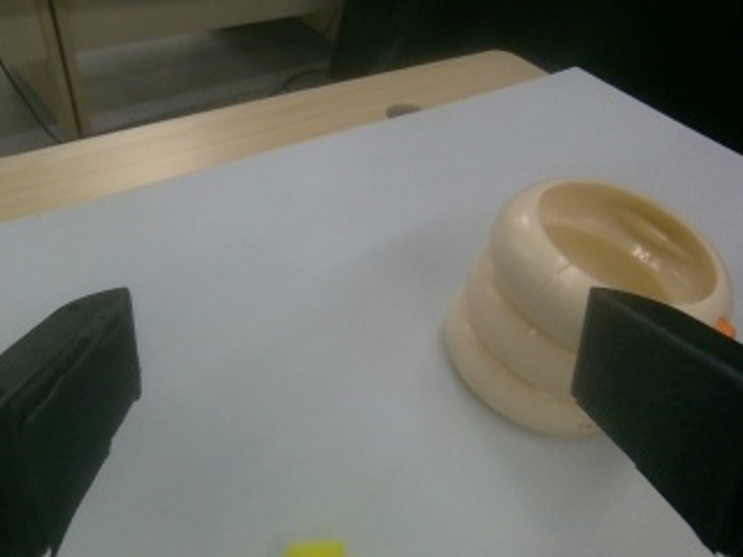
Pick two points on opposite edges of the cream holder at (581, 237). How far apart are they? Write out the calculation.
True size ≈ 12.7 cm
Opposite edges: (470, 386), (671, 214)
Size in pixels = √((671 - 470)² + (386 - 214)²) = 265 px
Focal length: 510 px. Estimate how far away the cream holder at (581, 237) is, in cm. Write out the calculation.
Depth = focal length × true size / size in pixels = 510 × 12.7 / 265 = 24.4 cm
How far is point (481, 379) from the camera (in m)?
0.252
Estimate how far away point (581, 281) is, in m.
0.198
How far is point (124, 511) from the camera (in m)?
0.210
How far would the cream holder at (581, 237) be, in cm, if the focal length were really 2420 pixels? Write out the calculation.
Depth = focal length × true size / size in pixels = 2420 × 12.7 / 265 = 116.0 cm
